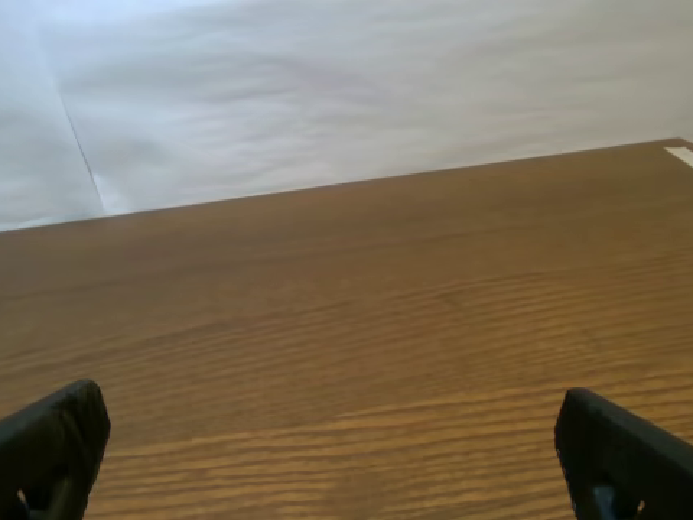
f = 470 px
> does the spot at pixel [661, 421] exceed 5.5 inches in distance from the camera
Yes.
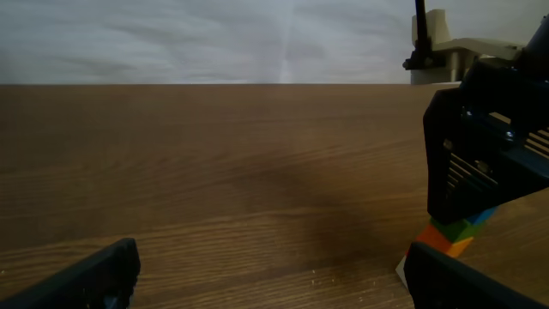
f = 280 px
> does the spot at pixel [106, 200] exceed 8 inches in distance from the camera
Yes.
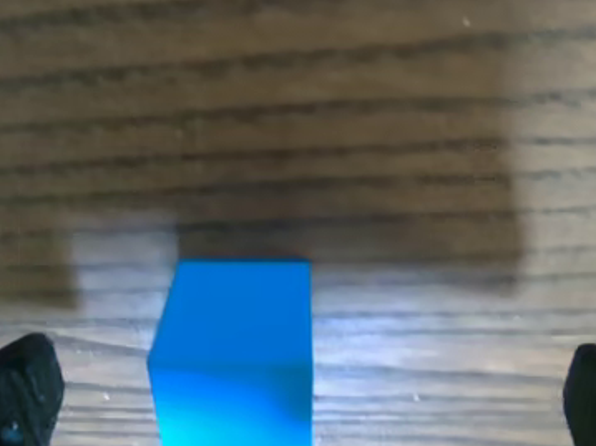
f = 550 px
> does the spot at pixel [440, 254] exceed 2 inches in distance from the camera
Yes.
